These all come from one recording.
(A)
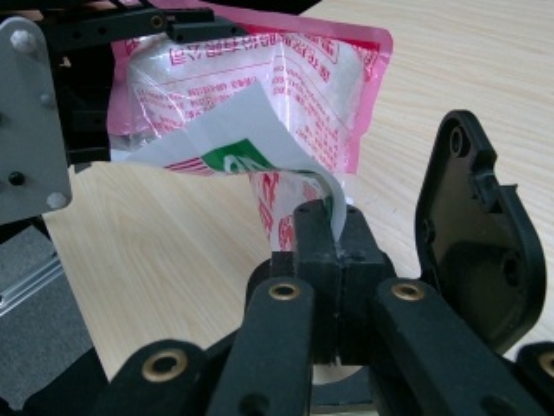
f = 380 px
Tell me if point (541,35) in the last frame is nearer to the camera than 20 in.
yes
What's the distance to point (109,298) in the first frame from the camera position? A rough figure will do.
13 in
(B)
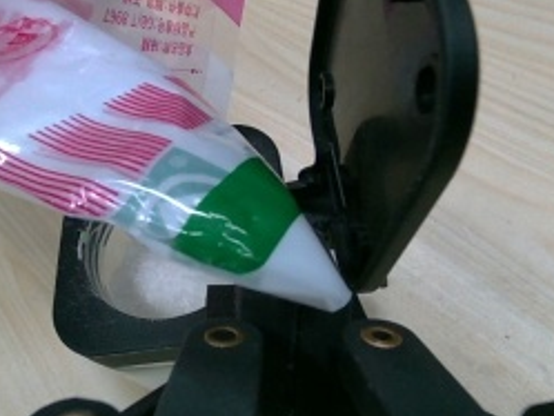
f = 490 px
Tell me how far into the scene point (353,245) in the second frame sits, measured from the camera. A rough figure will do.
4 in
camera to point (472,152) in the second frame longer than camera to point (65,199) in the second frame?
yes
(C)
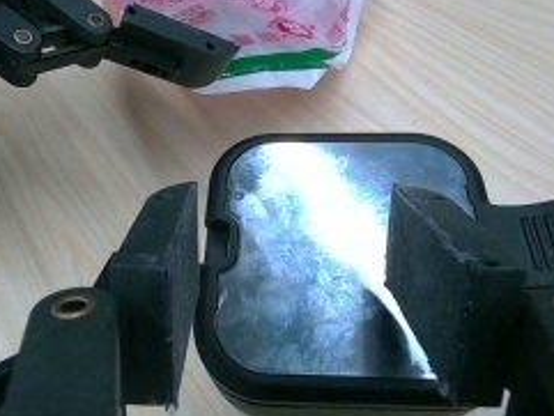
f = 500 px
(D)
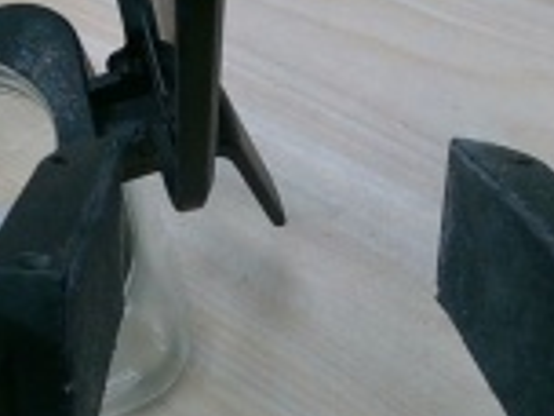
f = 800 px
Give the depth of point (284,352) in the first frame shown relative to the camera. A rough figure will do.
2 in
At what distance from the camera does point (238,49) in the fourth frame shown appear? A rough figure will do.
10 in
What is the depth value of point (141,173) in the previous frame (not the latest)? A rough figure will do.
10 in
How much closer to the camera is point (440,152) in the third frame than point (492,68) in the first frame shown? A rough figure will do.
9 in
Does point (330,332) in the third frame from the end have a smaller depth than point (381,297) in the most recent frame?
yes
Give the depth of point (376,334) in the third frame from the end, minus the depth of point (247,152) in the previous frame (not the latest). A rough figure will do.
-3 in
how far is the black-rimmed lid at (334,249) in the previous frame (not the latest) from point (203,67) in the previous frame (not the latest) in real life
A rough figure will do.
3 in
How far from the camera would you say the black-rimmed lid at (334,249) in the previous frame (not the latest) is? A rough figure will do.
5 in
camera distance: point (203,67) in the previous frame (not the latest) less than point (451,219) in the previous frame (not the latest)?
no
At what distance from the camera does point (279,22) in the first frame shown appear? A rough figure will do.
7 in
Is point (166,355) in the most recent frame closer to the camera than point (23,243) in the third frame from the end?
yes
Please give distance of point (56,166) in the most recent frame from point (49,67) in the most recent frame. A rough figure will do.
3 in
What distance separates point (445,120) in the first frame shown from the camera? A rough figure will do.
5 in
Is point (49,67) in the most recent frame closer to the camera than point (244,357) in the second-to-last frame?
no
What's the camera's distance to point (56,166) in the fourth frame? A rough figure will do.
4 in
